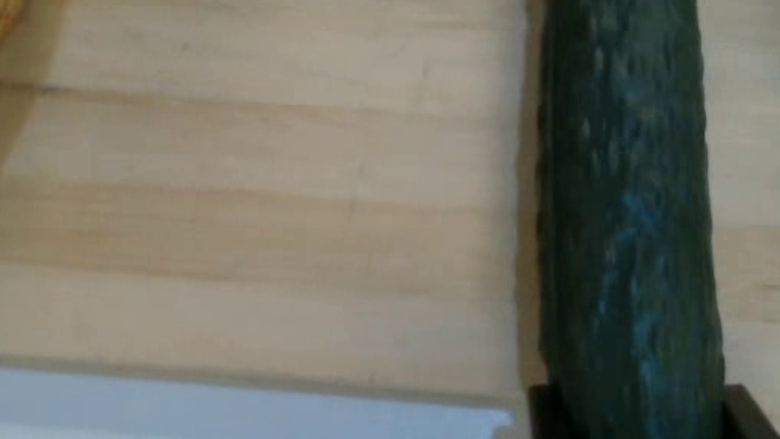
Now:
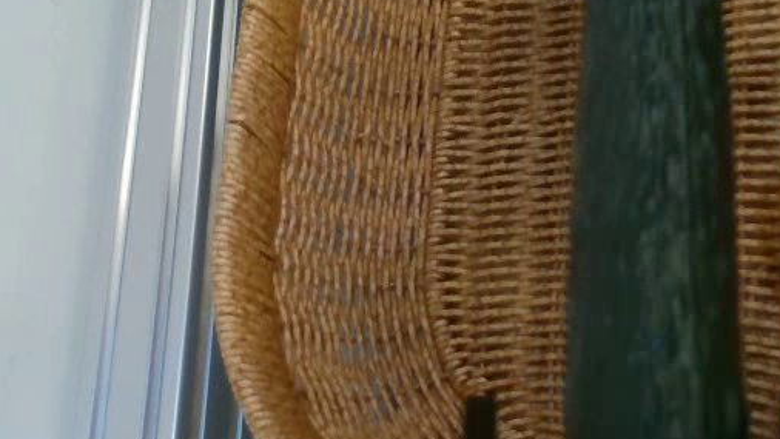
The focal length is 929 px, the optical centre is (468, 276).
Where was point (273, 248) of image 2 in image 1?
out of view
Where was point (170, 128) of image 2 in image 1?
out of view
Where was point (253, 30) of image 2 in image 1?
out of view
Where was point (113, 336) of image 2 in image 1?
out of view
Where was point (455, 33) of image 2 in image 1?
out of view
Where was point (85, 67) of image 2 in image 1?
out of view
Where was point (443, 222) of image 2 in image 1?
out of view
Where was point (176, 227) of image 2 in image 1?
out of view
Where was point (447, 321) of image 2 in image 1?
out of view
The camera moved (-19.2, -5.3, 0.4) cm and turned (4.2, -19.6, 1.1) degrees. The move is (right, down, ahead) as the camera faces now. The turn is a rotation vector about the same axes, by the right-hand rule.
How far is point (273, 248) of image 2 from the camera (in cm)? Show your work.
Match in image 1: out of view, so can't triangulate
Depth ≈ 35.3 cm
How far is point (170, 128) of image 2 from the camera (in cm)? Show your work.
Match in image 1: out of view, so can't triangulate
Depth ≈ 46.5 cm
